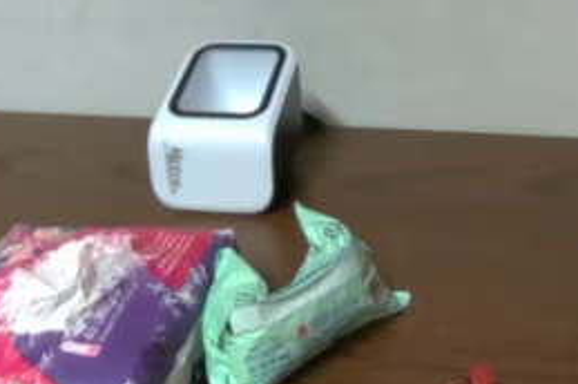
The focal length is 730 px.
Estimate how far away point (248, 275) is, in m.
0.342
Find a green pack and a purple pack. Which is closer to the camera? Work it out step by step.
Green pack: at (266, 329), depth ≈ 32.7 cm
Purple pack: at (43, 362), depth ≈ 28.8 cm
Compare the depths: 28.8 < 32.7
Closer: purple pack
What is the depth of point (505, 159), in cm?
56.1
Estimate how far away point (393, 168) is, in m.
0.551
